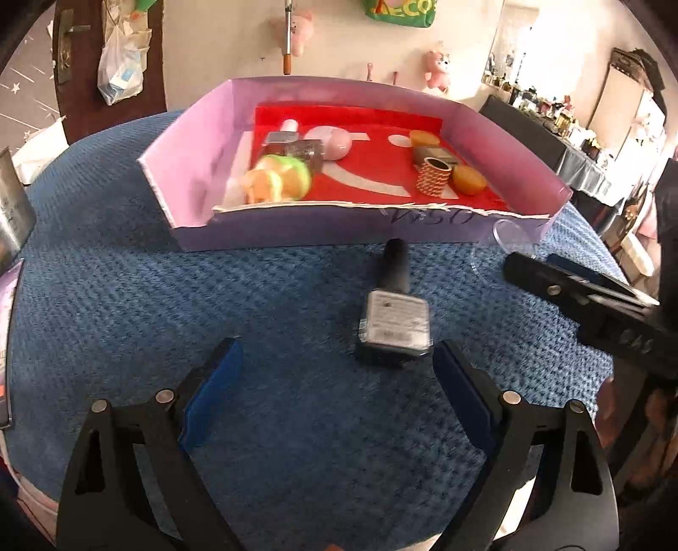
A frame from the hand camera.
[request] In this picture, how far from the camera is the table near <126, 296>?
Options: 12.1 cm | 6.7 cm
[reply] 12.1 cm
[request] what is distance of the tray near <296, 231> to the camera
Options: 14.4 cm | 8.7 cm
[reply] 14.4 cm
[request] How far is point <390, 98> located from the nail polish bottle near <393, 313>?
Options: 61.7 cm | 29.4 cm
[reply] 29.4 cm
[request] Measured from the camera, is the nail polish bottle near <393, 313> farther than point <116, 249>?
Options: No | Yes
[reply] No
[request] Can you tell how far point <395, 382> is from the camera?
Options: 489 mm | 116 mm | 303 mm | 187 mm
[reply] 116 mm
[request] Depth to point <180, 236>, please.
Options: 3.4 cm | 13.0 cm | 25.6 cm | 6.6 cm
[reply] 13.0 cm
